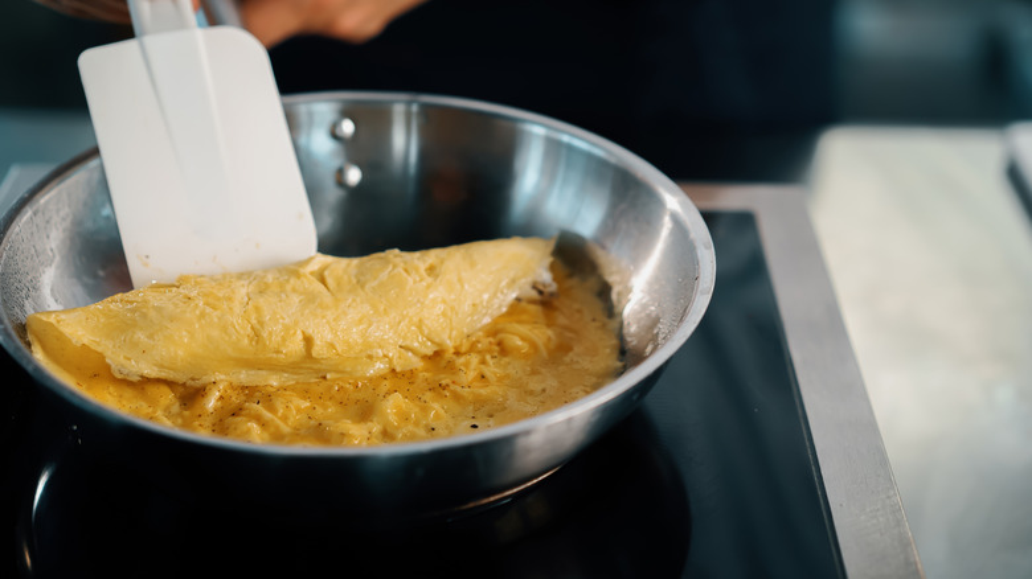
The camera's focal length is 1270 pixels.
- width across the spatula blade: 73 millimetres
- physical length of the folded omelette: 210 millimetres
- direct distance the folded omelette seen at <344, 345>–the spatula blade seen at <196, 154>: 97 millimetres
